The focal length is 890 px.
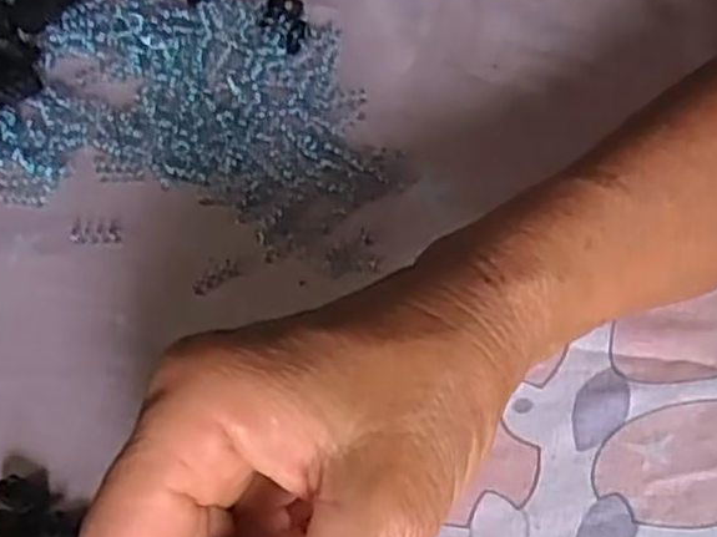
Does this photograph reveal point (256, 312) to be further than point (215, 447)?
Yes

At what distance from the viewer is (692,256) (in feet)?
0.883

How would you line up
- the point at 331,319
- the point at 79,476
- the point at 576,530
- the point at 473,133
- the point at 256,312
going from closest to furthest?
the point at 331,319, the point at 576,530, the point at 79,476, the point at 256,312, the point at 473,133

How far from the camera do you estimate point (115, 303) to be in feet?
1.085

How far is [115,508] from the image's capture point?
0.649 feet

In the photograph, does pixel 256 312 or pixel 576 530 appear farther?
pixel 256 312

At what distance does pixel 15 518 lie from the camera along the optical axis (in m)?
0.274

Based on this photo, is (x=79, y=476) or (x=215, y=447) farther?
(x=79, y=476)

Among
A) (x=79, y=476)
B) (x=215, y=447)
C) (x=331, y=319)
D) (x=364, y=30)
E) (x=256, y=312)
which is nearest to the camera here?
(x=215, y=447)

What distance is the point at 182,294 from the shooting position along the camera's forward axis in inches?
13.04

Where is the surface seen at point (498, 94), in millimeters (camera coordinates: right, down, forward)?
(58, -71, 374)

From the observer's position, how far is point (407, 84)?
389 mm

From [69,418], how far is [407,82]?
19.6 centimetres

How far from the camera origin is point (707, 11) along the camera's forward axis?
0.392 metres

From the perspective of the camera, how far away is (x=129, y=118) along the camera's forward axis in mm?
387

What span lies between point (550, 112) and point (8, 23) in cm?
25.1

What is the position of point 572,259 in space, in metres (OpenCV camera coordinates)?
(0.058, -0.002, 0.238)

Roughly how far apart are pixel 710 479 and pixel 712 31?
0.695 ft

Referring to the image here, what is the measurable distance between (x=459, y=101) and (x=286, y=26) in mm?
85

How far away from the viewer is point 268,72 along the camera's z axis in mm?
397

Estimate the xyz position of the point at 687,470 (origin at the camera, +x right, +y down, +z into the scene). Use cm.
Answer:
(10.0, 6.1, 26.3)

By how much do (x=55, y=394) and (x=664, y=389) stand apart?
204 millimetres

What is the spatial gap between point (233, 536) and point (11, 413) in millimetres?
108
